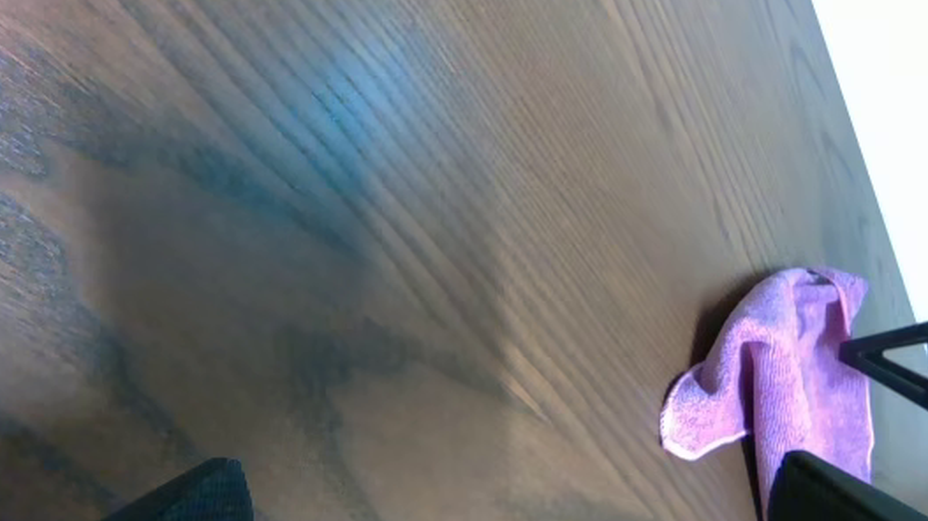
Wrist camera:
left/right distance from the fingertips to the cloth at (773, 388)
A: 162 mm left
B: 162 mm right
B
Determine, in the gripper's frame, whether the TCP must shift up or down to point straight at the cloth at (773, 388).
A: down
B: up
A
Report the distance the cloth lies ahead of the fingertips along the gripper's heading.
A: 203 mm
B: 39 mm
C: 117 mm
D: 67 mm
A
